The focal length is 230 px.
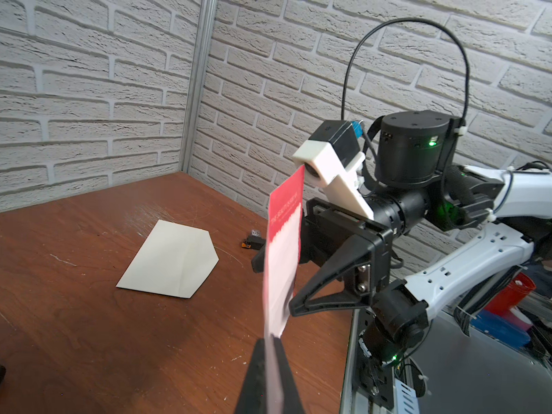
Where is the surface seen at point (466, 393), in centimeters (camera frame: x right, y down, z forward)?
(38.8, 35.4, 47.2)

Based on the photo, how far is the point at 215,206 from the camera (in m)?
0.744

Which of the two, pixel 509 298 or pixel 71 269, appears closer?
pixel 71 269

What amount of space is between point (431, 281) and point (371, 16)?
57.1 centimetres

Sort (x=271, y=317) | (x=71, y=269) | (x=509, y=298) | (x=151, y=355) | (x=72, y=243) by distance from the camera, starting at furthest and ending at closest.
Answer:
(x=509, y=298)
(x=72, y=243)
(x=71, y=269)
(x=151, y=355)
(x=271, y=317)

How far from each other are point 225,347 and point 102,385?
168 millimetres

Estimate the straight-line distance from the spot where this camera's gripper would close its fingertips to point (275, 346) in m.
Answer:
0.011

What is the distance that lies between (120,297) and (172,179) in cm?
48.0

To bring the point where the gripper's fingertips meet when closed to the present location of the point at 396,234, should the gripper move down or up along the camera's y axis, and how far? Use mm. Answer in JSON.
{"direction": "up", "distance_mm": 26}

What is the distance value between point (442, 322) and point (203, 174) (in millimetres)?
887

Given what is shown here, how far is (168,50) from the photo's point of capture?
67.7 centimetres

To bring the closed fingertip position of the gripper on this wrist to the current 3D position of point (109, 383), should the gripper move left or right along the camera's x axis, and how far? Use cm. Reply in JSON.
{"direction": "left", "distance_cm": 21.2}

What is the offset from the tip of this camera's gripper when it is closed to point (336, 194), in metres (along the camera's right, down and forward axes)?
(0.059, -0.065, 0.126)

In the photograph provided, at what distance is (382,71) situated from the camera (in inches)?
23.65

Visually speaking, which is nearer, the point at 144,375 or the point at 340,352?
the point at 144,375

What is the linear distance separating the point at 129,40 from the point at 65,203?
0.399 meters

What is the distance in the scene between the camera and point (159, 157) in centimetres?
80.5

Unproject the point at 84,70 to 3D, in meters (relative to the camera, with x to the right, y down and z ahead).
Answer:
(-0.428, -0.284, 0.515)

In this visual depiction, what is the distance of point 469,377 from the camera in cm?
51.0

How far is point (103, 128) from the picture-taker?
1.974 ft

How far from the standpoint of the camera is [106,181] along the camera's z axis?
26.11 inches

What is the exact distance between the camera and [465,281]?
0.400m

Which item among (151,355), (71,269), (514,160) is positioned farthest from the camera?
(514,160)

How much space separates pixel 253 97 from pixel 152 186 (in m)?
0.410

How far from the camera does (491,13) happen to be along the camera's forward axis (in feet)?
1.659

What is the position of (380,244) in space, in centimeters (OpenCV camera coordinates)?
(8.8, 3.0, 19.8)
